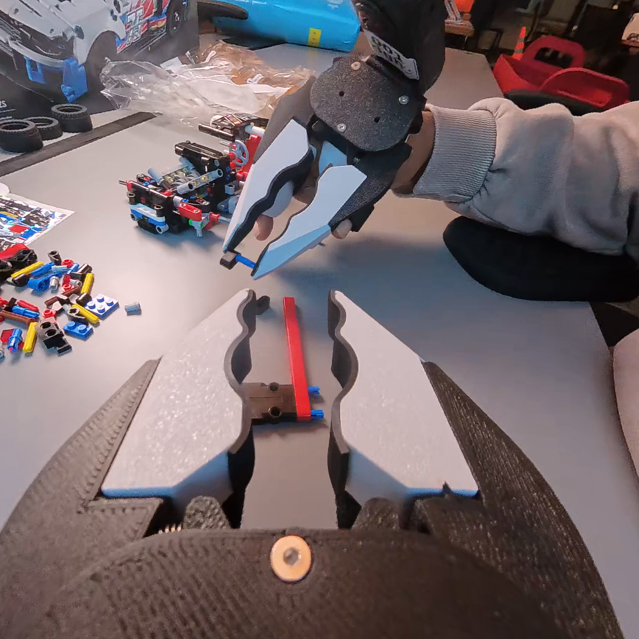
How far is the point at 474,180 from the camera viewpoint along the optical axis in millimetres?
303

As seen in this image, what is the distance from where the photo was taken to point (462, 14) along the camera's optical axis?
9.644 feet

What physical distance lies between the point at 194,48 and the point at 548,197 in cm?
61.6

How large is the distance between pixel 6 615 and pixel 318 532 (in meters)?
0.04

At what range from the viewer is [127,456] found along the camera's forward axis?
6.5cm

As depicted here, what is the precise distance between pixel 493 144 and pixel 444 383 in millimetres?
278

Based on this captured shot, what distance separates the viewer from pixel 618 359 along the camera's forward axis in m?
0.26

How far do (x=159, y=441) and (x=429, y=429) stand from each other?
5.8 centimetres

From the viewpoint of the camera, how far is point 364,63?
0.760 ft

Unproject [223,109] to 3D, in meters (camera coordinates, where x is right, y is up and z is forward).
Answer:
(-0.125, 0.266, 0.429)

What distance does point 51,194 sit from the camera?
0.32 meters

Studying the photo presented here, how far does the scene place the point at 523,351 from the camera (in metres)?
0.27

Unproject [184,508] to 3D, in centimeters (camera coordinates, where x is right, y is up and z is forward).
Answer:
(-2.6, -3.5, 6.1)

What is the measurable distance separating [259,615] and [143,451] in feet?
0.13

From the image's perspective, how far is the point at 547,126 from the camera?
286 mm

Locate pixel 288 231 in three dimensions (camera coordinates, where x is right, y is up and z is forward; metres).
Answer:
(-0.022, 0.059, 0.231)

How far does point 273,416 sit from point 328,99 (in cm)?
20.8

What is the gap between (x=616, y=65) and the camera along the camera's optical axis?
362.7cm
